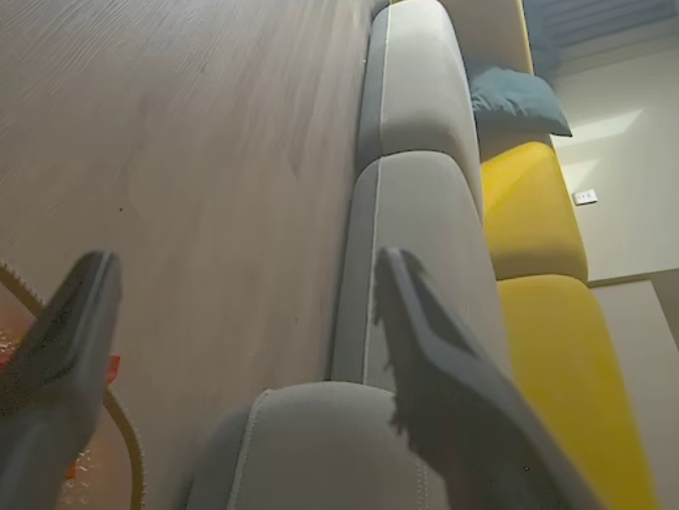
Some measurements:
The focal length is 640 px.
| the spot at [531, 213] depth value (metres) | 2.36 |
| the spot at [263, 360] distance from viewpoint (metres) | 1.16 |
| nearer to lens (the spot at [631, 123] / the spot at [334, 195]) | spot at [334, 195] |
